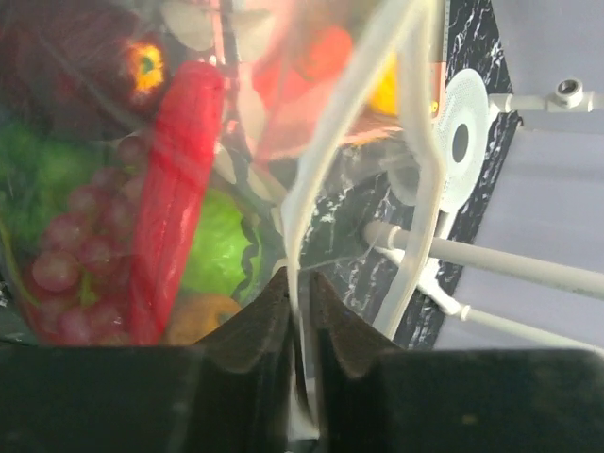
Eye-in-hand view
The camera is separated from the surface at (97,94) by 20.7 centimeters.
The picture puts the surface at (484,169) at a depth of 85.3 centimeters.
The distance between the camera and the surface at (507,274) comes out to 43.1 centimeters.
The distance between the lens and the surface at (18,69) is 21.8 centimeters.
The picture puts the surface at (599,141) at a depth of 88.9 centimeters.
